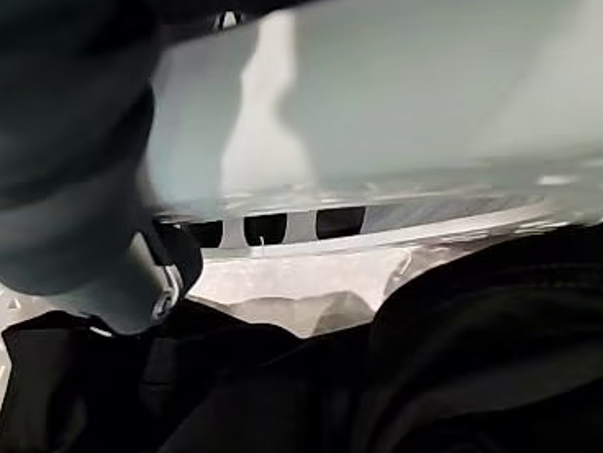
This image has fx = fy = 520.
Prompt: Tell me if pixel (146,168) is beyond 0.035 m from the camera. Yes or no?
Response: yes

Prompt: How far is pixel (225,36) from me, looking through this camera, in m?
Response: 0.077 m

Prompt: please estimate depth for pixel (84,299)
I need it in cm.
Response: 9.0 cm

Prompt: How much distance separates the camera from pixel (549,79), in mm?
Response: 67 mm

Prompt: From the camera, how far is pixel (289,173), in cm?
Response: 7.7 cm

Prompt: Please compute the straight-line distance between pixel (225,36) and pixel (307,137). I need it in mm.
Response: 19 mm

